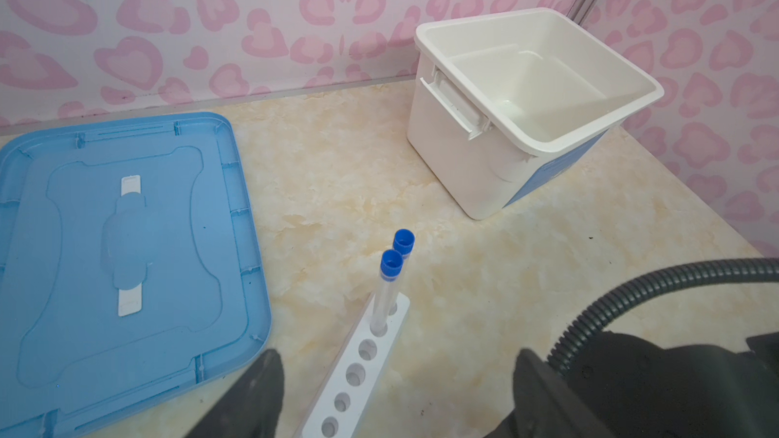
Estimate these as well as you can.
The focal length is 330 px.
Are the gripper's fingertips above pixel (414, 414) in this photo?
Yes.
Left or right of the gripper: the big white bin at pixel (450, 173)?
Going by the photo, right.
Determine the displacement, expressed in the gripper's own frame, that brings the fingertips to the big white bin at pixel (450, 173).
It's 8.5 cm to the right, 11.6 cm down and 36.6 cm forward.
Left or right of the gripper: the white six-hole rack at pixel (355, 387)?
Going by the photo, left.
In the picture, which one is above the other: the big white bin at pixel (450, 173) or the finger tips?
The big white bin at pixel (450, 173) appears above the finger tips in the picture.
